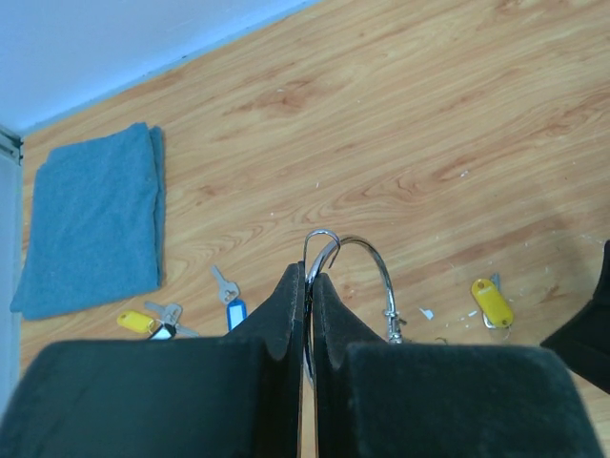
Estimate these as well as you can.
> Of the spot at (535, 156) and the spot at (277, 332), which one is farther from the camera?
The spot at (535, 156)
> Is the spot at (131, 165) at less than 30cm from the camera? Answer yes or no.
No
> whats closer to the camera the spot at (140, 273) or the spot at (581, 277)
The spot at (581, 277)
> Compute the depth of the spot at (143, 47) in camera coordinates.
57.3cm
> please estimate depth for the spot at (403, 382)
3.2cm
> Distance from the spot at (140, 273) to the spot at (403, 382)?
46.1cm
